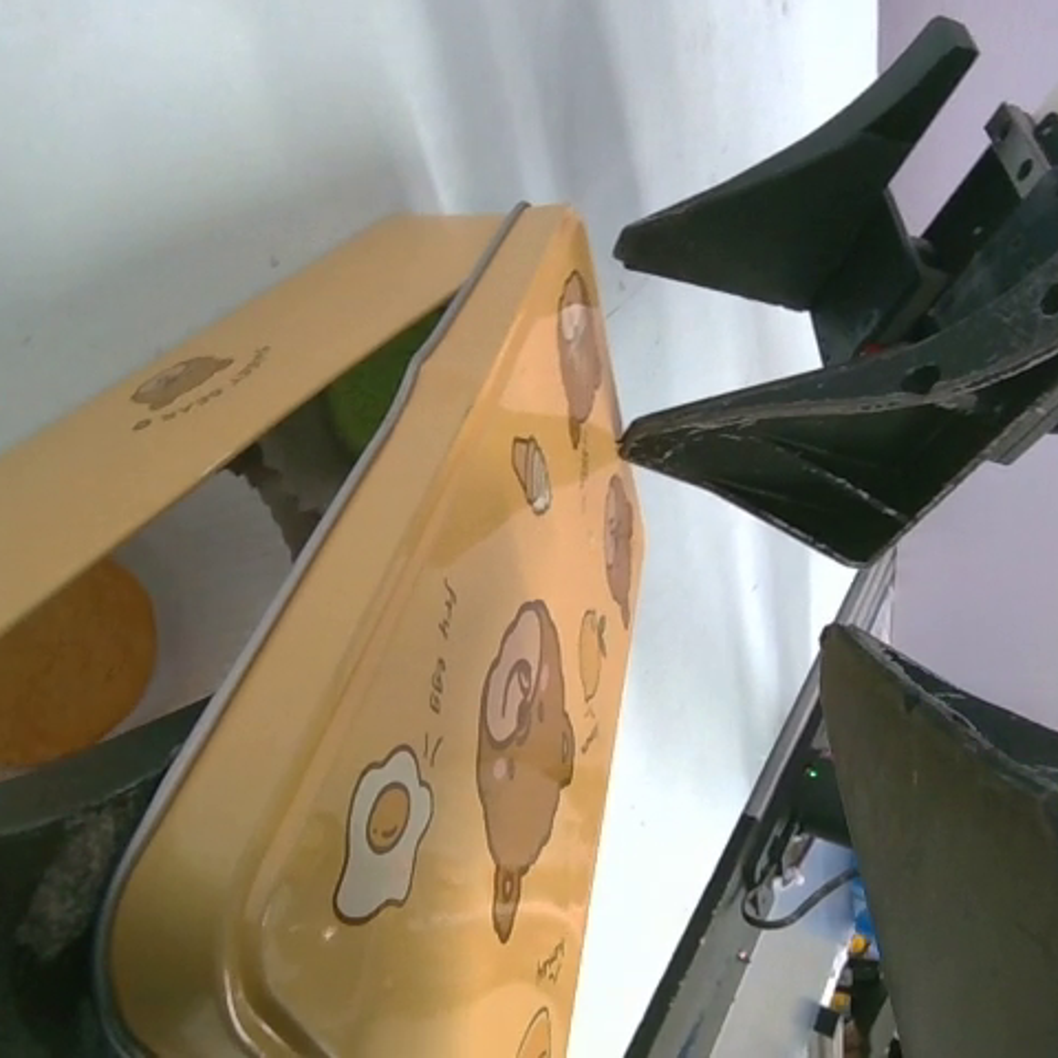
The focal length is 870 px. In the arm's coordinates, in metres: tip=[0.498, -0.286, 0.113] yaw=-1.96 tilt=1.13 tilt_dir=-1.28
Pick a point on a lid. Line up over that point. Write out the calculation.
Lid: at (477, 706)
Going straight down, the gripper lands at: (248, 551)
Gap right in the picture: about -0.026 m (measured in the arm's xy plane; from this camera angle, the point appears right of the landing spot)
Gap up in the picture: about -0.003 m
Picture right, in the arm's axes = (cos(yaw), sin(yaw)) = (cos(-1.96), sin(-1.96)) = (-0.379, -0.925)
Picture up, in the arm's axes = (-sin(yaw), cos(yaw)) = (0.925, -0.379)
Move = gap right * picture right + gap up * picture up = -0.026 * (-0.379, -0.925) + (-0.003) * (0.925, -0.379) = (0.007, 0.025) m
New position = tip + move = (0.498, -0.286) + (0.007, 0.025) = (0.505, -0.261) m
Distance to move = sqrt(0.007^2 + 0.025^2) = 0.026 m
Lined up already (within 0.02 m)? 0.026 >= 0.02, so no
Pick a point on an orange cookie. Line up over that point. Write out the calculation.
Orange cookie: at (38, 662)
Going straight down, the gripper lands at: (248, 551)
Gap right in the picture: about -0.049 m
Gap up in the picture: about -0.007 m
Picture right, in the arm's axes = (cos(yaw), sin(yaw)) = (cos(-1.96), sin(-1.96)) = (-0.379, -0.925)
Picture up, in the arm's axes = (-sin(yaw), cos(yaw)) = (0.925, -0.379)
Move = gap right * picture right + gap up * picture up = -0.049 * (-0.379, -0.925) + (-0.007) * (0.925, -0.379) = (0.012, 0.048) m
New position = tip + move = (0.498, -0.286) + (0.012, 0.048) = (0.510, -0.238) m
Distance to move = sqrt(0.012^2 + 0.048^2) = 0.049 m
Lined up already (within 0.02 m)? 0.049 >= 0.02, so no
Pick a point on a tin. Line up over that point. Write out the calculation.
Tin: at (126, 474)
Going straight down, the gripper lands at: (248, 551)
Gap right in the picture: about -0.042 m
Gap up in the picture: about 0.029 m
Picture right, in the arm's axes = (cos(yaw), sin(yaw)) = (cos(-1.96), sin(-1.96)) = (-0.379, -0.925)
Picture up, in the arm's axes = (-sin(yaw), cos(yaw)) = (0.925, -0.379)
Move = gap right * picture right + gap up * picture up = -0.042 * (-0.379, -0.925) + 0.029 * (0.925, -0.379) = (0.043, 0.028) m
New position = tip + move = (0.498, -0.286) + (0.043, 0.028) = (0.541, -0.258) m
Distance to move = sqrt(0.043^2 + 0.028^2) = 0.051 m
Lined up already (within 0.02 m)? 0.051 >= 0.02, so no
